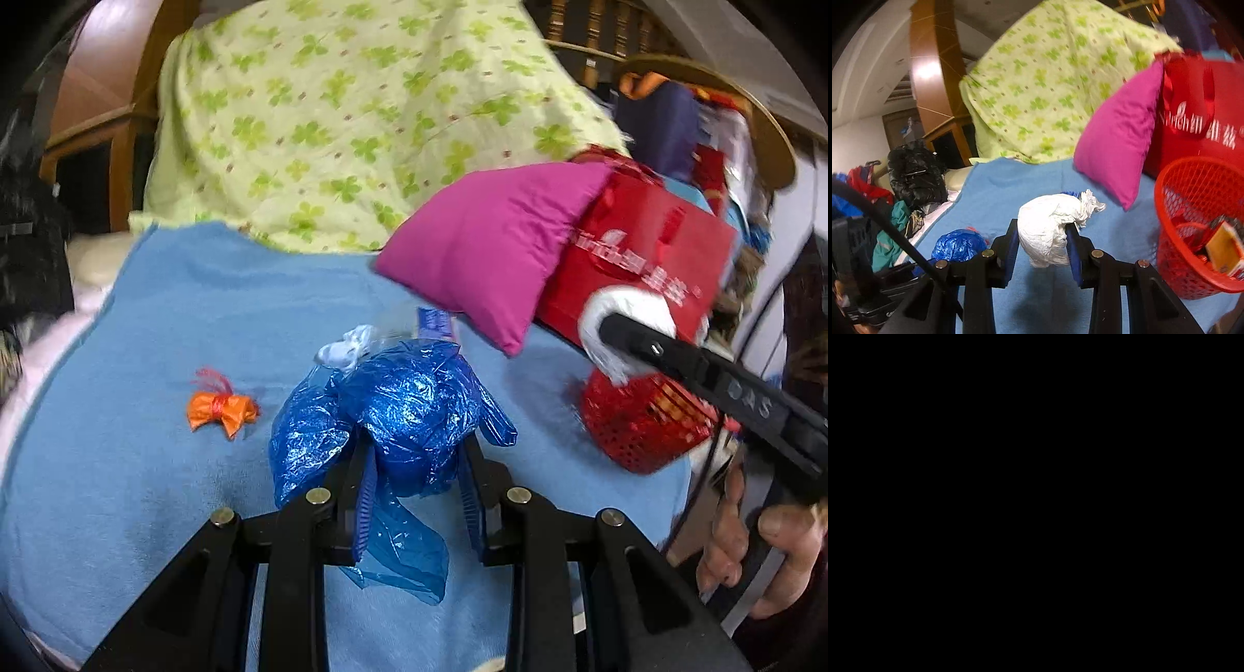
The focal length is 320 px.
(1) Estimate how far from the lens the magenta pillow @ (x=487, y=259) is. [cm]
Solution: About 45.1 cm.
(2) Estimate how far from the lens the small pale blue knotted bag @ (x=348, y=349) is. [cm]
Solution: About 33.9 cm.
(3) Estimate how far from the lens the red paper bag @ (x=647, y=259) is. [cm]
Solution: About 38.2 cm.
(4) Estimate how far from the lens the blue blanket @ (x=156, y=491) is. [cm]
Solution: About 18.0 cm.
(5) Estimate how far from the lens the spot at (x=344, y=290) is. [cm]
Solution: About 53.5 cm.
